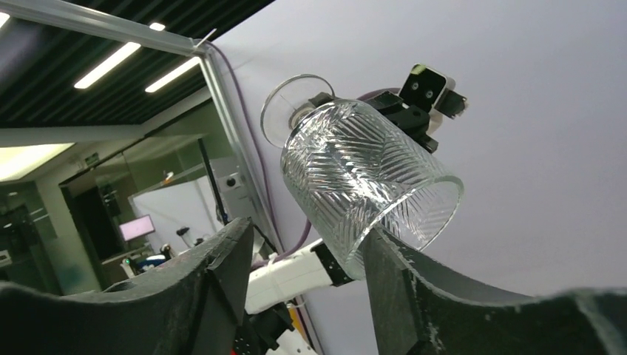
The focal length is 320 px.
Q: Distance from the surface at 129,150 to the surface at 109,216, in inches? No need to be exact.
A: 37
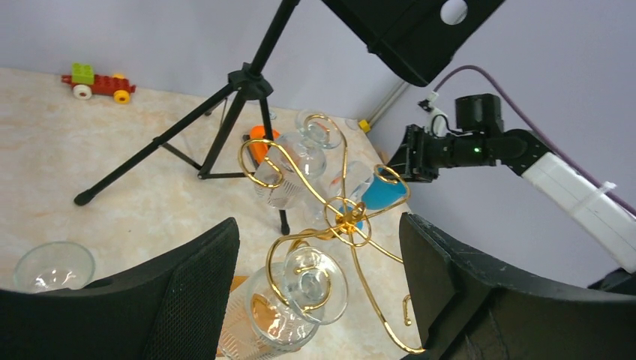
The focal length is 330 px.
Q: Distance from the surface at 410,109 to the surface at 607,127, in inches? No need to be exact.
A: 20
